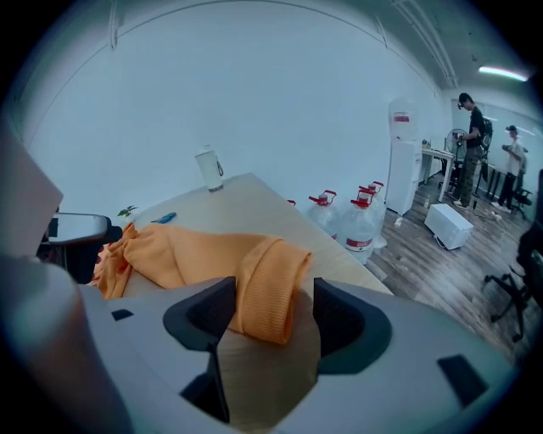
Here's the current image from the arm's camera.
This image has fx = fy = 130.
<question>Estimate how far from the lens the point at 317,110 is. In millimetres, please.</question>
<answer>Looks like 723mm.</answer>
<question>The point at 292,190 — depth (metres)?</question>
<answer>Close to 0.93m.</answer>
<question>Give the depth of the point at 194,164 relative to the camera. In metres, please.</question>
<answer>Roughly 0.66m.</answer>
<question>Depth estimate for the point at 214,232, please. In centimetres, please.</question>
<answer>About 24cm.</answer>
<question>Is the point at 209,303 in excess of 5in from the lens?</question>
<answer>no</answer>
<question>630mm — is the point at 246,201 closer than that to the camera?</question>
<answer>yes</answer>
